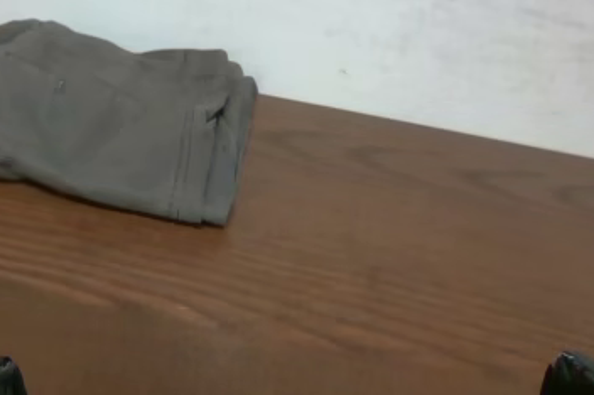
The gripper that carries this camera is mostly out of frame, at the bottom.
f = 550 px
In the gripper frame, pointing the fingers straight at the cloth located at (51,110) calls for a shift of 183 millimetres left and 60 millimetres down.
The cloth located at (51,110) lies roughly 390 millimetres from the fingertips.
